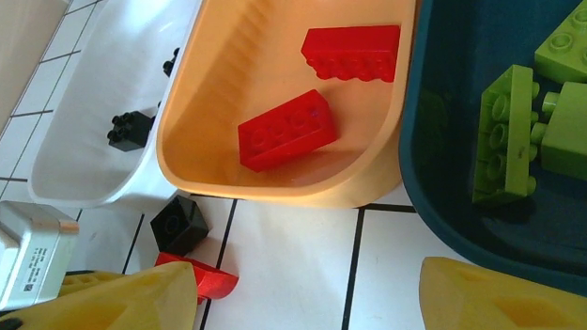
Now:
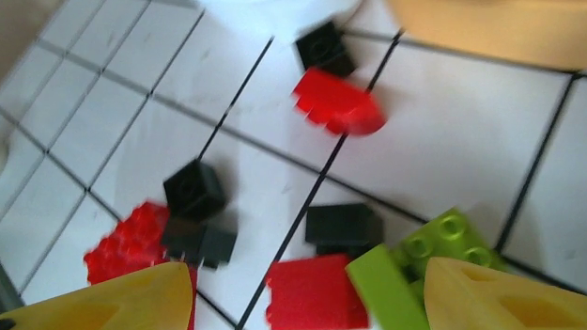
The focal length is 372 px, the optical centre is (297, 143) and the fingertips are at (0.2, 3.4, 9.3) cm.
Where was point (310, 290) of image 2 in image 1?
out of view
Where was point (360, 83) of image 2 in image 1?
[215, 243]
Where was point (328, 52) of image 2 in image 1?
[179, 225]
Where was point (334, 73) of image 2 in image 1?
[186, 245]
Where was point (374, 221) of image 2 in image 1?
out of view
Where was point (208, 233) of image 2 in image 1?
out of view
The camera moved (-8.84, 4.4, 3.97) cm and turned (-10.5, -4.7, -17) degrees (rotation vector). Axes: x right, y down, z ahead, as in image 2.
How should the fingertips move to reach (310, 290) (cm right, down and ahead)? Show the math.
Match in image 1: out of view, so can't triangulate
Depth: about 16.8 cm
Right of the camera = (x - centre x) * depth / focal length = (310 - 297) * 16.8 / 372 = 0.6 cm
Down from the camera = (y - centre y) * depth / focal length = (290 - 143) * 16.8 / 372 = 6.6 cm
Offset = (right, down, depth) - fingertips = (0.6, 6.6, 16.8) - (0.2, 3.4, 9.3) = (0.4, 3.2, 7.5) cm
Between the fingers? no
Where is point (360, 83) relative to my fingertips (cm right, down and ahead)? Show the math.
Match in image 1: (215, 243)
Lens distortion: small
Without the rotation = (215, 243) rotated by (10.5, 4.7, 17) degrees = (233, 150)
Shift in x = 233 - 360 = -127 px
Pixels from centre = 233 - 297 = -64 px
Depth = (focal length * move right - pixels from centre * move ahead) / shift = (372 * (-8.84) - (-64) * 3.97) / (-127) = (-3288.48 - (-254.08)) / (-127) = -3034.4 / (-127) = 23.9 cm
Right of the camera = (x - centre x) * depth / focal length = (360 - 297) * 23.9 / 372 = 4.0 cm
Down from the camera = (y - centre y) * depth / focal length = (83 - 143) * 23.9 / 372 = -3.9 cm
Offset = (right, down, depth) - fingertips = (4.0, -3.9, 23.9) - (0.2, 3.4, 9.3) = (3.8, -7.3, 14.6) cm
Between the fingers? no
